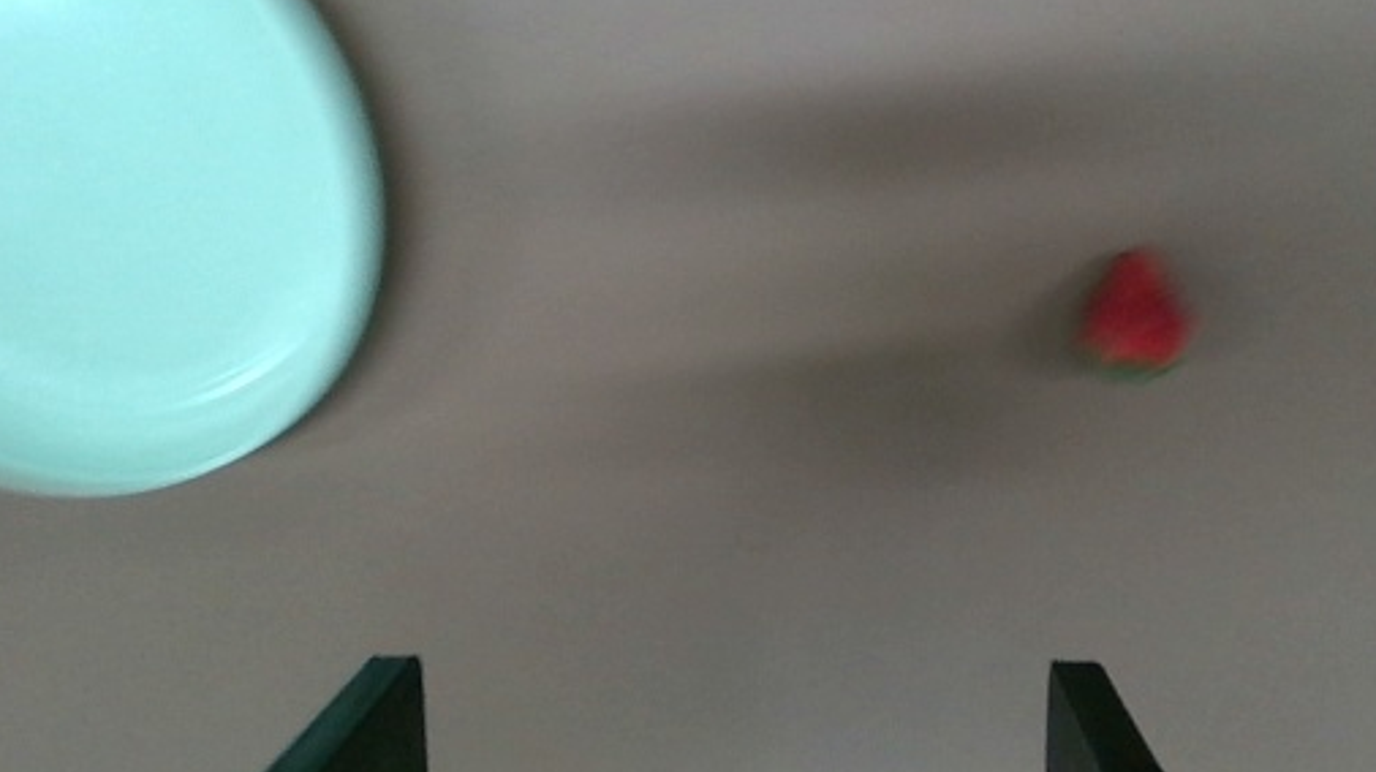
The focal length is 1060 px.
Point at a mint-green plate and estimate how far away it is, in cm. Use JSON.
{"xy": [153, 175], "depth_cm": 32.1}
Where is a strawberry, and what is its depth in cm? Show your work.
Position in the image: (1132, 332)
Edge pixels: (1115, 372), (1162, 262)
Span in the image = √((1162 − 1115)² + (372 − 262)²) = 120 px
True span ≈ 3.7 cm
Depth = focal length × true span ÷ span in the image = 1060 × 3.7 ÷ 120 = 32.7 cm
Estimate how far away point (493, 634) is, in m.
0.375
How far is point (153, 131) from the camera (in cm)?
31.7
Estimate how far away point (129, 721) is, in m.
0.391
